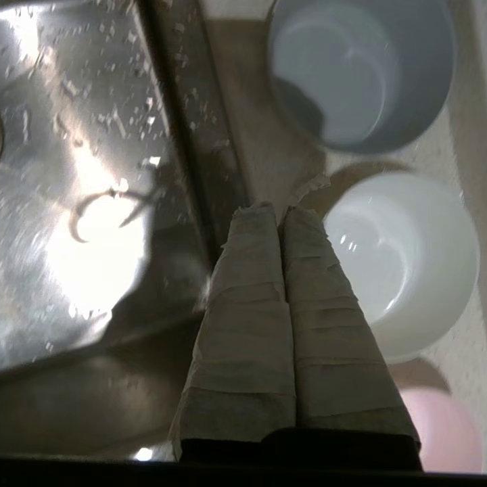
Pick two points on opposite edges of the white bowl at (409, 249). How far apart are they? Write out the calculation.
Real size ≈ 11.9 cm
Edges: (375, 175), (448, 331)
Size in pixels = √((448 − 375)² + (331 − 175)²) = 172 px
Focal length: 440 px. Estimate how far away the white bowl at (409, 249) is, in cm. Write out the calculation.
Distance = focal length × real size / size in pixels = 440 × 11.9 / 172 = 30.4 cm
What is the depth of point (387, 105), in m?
0.31
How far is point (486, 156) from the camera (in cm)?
32.5
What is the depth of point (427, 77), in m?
0.28
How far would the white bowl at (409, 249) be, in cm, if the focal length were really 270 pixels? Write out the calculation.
Distance = focal length × real size / size in pixels = 270 × 11.9 / 172 = 18.7 cm
